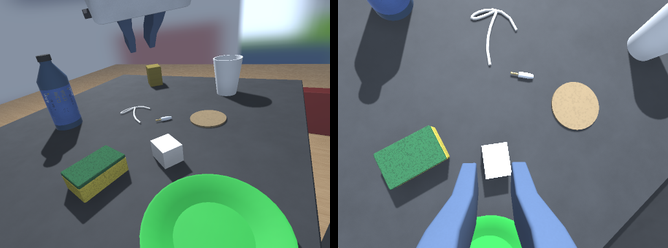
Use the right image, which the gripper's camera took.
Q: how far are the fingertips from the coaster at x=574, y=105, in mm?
264 millimeters

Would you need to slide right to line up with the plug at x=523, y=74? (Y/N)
Y

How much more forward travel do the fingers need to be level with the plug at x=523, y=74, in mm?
236 millimeters

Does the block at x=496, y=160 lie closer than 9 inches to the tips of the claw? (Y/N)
Y

